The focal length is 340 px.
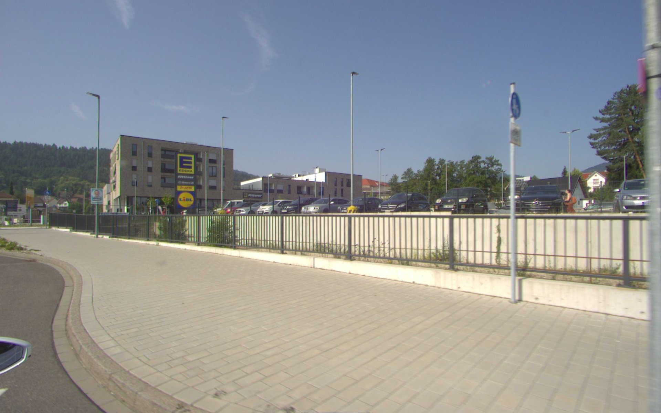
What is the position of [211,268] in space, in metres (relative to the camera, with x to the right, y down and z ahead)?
(-2.98, 1.34, 8.41)

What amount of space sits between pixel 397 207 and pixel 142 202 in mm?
78247

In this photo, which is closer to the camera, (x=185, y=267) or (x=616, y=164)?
(x=185, y=267)

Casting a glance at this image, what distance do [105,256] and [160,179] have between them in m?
71.3

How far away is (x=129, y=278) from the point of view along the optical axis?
23.7 ft

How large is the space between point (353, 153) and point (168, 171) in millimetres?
67764

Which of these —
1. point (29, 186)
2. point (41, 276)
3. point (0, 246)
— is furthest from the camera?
point (29, 186)

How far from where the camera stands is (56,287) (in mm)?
6915

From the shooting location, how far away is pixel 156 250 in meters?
12.4

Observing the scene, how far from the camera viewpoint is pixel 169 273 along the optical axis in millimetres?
7833

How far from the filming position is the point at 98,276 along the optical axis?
294 inches

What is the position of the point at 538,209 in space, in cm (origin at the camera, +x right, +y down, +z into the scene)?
(852, -15, 1389)

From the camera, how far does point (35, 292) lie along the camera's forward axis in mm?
6452

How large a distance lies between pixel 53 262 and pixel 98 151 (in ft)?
38.9

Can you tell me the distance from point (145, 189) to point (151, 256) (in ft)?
234

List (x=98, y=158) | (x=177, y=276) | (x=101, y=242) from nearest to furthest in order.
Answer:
(x=177, y=276) < (x=101, y=242) < (x=98, y=158)

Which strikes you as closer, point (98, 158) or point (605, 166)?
point (98, 158)

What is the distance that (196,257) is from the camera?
34.5 ft

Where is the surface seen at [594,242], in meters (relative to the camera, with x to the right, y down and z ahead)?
(9.25, 1.00, 11.89)

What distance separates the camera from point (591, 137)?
6079 centimetres

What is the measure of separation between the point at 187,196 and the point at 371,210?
31285mm

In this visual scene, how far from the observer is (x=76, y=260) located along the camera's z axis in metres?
9.81

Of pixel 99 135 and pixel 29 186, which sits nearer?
pixel 99 135
